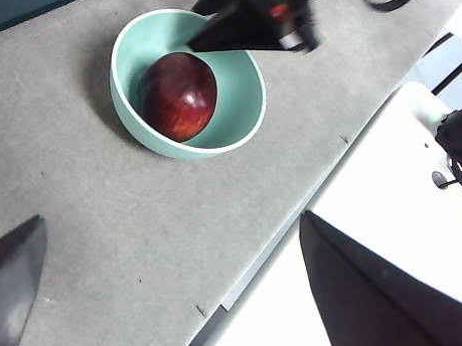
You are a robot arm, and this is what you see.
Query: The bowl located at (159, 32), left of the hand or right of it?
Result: Left, I think.
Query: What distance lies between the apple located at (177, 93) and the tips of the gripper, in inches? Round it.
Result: Around 8 inches to the apple located at (177, 93).
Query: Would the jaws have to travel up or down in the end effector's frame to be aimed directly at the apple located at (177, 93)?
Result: Move the gripper down.
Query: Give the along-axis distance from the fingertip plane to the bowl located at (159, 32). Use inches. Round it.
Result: 10 inches more.
